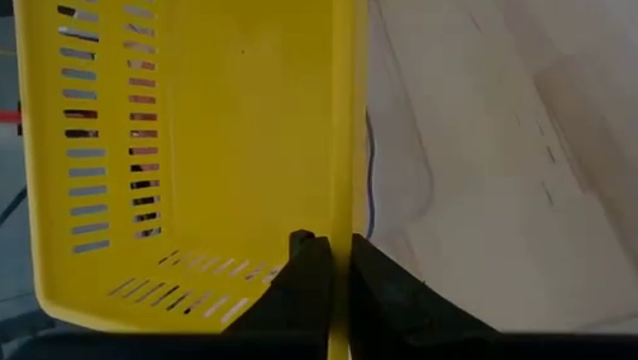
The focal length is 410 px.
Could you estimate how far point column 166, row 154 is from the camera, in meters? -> approximately 0.181 m
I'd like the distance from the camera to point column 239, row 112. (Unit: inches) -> approximately 6.6 in
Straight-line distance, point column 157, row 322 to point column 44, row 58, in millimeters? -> approximately 100 mm
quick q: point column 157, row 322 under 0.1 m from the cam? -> no
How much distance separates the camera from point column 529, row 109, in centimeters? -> approximately 24.4 cm
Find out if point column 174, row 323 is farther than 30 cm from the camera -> no
